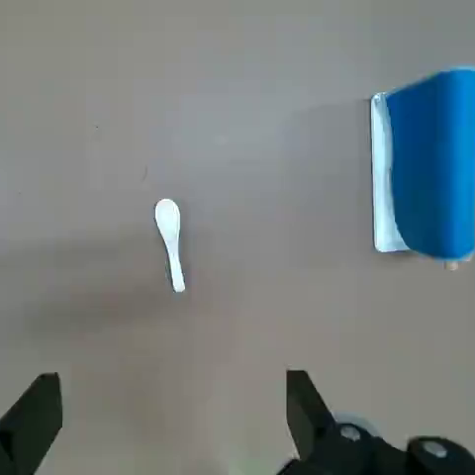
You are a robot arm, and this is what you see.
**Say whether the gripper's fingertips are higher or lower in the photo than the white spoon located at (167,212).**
lower

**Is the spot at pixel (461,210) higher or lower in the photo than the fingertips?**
higher

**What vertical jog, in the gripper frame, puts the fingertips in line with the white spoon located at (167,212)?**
up 4.6 centimeters

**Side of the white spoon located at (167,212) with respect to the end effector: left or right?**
left

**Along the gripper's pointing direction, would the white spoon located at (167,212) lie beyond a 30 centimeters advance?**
yes

